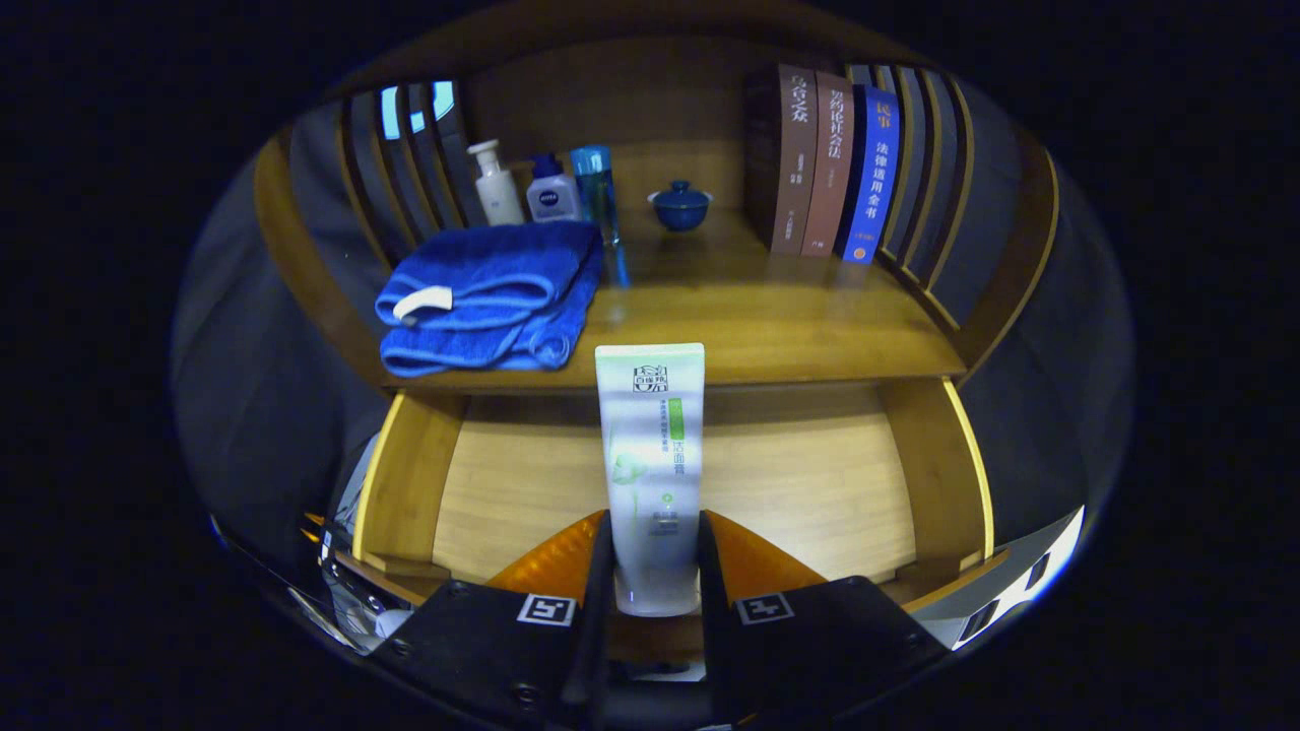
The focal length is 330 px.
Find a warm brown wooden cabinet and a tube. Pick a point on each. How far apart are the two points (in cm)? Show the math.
Warm brown wooden cabinet: pixel (761, 306), depth ≈ 26.3 cm
Tube: pixel (650, 446), depth ≈ 12.4 cm
Gap in the image plane ≈ 13.3 cm
Depth gap = 26.3 − 12.4 = 13.9 cm
Straight-line distance = √(gap in the image plane² + depth gap²) = √(13.3² + 13.9²) = 19.2 cm
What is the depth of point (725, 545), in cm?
10.3
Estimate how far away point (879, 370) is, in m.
0.210
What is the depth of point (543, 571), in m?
0.084
